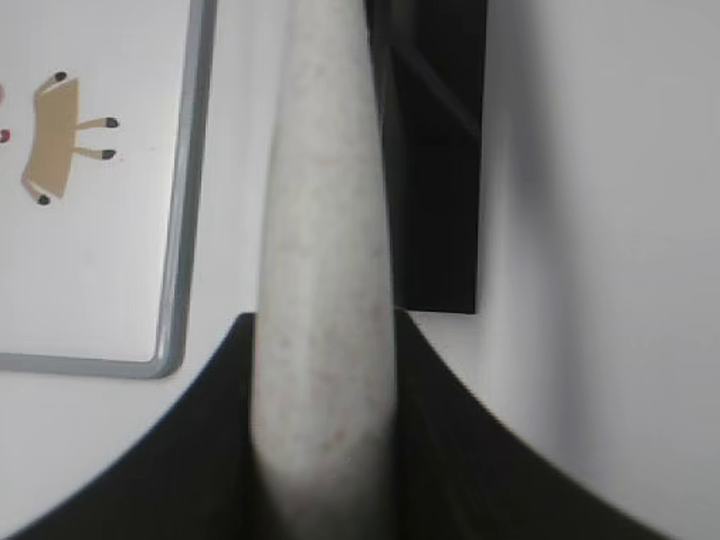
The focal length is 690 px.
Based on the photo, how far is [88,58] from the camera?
0.340 metres

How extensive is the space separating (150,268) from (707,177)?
25.0cm

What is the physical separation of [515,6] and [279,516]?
291 mm

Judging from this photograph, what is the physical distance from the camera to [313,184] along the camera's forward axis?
0.297 feet

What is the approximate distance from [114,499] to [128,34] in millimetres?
317

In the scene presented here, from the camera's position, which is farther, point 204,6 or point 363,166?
point 204,6

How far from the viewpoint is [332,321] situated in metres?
0.086

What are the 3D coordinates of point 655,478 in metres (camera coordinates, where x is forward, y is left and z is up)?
(0.296, -0.120, -0.084)

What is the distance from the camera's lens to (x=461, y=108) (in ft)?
0.934

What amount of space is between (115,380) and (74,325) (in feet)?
0.109

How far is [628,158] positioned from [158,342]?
22.6 cm

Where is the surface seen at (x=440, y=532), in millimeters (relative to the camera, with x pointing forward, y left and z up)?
(67, -7, -24)

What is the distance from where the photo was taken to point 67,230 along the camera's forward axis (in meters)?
0.334

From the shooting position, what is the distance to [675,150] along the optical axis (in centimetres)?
30.4

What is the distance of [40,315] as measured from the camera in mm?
333

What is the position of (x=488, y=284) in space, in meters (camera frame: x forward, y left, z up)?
(0.311, -0.056, -0.006)

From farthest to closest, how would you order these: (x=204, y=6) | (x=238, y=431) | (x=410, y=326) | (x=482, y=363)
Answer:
(x=204, y=6), (x=482, y=363), (x=410, y=326), (x=238, y=431)

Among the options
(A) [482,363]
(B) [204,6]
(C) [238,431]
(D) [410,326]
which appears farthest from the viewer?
(B) [204,6]

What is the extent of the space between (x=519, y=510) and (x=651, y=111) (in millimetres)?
279

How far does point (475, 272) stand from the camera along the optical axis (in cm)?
31.0

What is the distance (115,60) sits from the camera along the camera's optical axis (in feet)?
1.109

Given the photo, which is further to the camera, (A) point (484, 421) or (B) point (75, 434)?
(B) point (75, 434)

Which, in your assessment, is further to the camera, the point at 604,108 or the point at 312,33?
the point at 604,108
